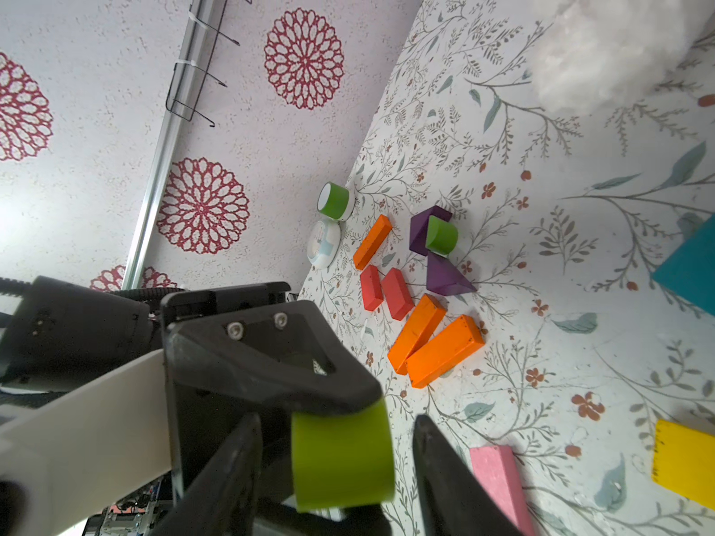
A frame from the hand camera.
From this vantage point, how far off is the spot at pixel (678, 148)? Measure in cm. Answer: 20.5 centimeters
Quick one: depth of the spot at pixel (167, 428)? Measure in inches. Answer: 4.9 inches
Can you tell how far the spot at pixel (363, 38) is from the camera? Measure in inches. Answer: 25.1 inches
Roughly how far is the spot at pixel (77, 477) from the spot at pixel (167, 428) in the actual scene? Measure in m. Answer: 0.034 meters
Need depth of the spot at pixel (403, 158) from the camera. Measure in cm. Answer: 49.1 centimeters
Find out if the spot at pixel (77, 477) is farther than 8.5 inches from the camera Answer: No
